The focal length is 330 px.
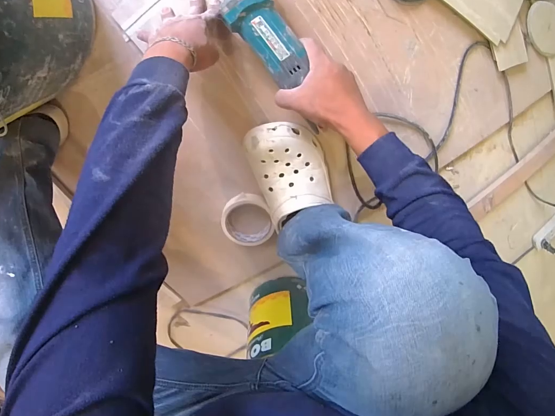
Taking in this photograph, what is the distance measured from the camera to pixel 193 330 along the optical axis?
2.568 ft

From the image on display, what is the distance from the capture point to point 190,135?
20.77 inches

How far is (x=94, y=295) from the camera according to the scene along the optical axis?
0.554 ft

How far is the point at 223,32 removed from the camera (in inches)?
17.61

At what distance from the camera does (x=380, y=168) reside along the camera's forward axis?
358 mm

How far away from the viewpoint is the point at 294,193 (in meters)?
0.509

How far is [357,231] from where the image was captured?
28.1 cm

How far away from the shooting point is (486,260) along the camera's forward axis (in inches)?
11.58

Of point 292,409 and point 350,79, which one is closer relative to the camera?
point 292,409

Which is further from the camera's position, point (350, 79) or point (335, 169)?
point (335, 169)

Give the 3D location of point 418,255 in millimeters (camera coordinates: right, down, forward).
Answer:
(91, 31, 198)

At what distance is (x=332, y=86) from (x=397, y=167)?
12.4cm

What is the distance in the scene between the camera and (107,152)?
0.717 feet

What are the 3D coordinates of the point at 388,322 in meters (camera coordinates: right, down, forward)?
(0.064, 0.064, 0.174)

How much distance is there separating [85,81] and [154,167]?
382mm

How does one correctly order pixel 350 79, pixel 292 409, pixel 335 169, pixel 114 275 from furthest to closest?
pixel 335 169
pixel 350 79
pixel 292 409
pixel 114 275

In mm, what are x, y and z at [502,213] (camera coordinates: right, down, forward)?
(548, 15, 668)

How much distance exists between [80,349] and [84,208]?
0.093 metres

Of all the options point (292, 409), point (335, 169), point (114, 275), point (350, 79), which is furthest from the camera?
point (335, 169)

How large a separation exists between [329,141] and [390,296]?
40.0 cm

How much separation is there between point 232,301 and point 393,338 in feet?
1.976

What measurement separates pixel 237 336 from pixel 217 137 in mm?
506
